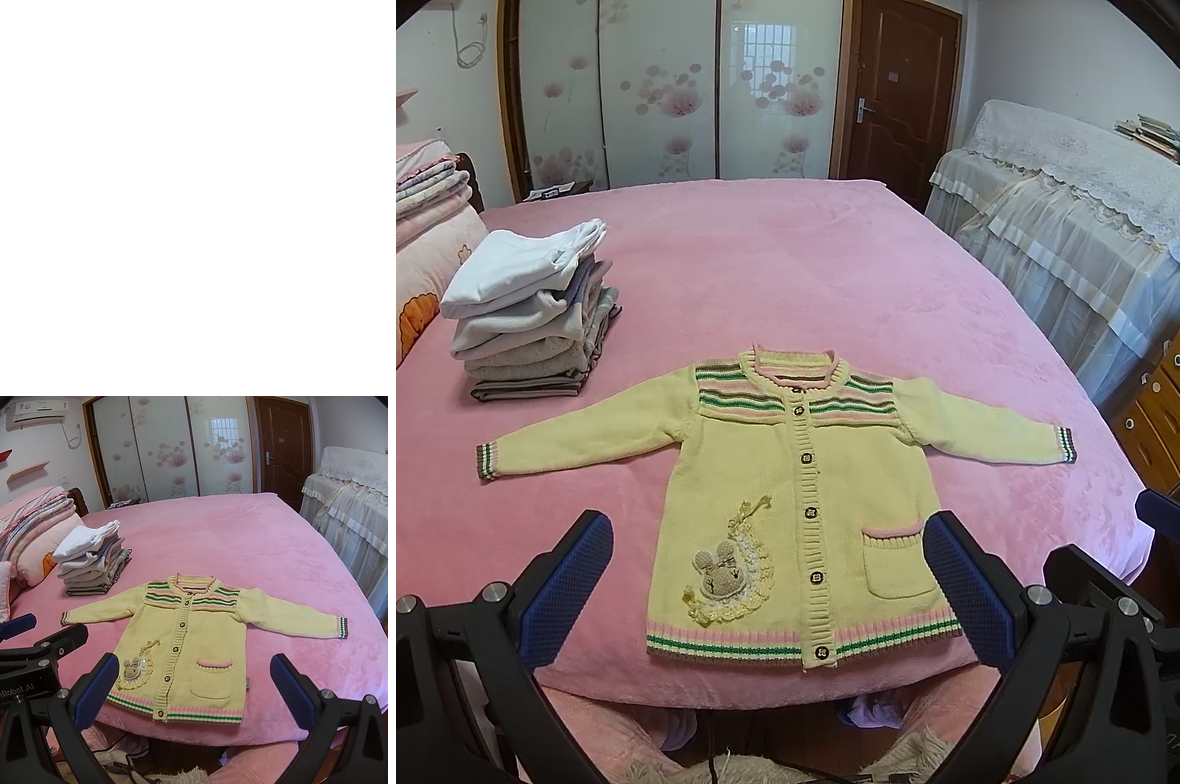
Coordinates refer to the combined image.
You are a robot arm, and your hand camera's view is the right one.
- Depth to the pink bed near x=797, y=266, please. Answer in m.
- ~0.81 m
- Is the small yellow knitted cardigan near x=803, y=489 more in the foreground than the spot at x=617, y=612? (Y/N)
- N
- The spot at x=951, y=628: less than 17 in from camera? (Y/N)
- Y
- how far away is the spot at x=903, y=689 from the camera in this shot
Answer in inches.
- ~15 in
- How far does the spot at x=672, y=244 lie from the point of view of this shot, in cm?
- ~89 cm
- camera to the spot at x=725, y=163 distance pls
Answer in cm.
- ~196 cm
